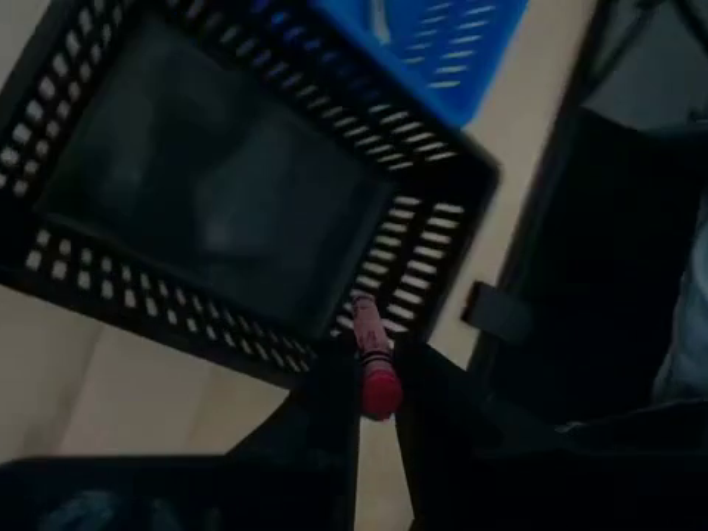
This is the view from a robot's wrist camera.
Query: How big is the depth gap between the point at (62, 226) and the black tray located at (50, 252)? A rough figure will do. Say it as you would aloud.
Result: Two centimetres
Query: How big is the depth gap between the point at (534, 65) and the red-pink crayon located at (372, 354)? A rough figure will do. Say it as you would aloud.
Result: Eighteen centimetres
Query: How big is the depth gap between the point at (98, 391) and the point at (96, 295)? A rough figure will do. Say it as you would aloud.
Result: Five centimetres
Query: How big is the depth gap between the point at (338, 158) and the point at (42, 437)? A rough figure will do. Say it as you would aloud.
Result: Four centimetres
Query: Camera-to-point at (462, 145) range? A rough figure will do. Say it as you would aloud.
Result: Eighteen centimetres
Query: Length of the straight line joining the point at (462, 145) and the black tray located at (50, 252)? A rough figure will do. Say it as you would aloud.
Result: Fifteen centimetres
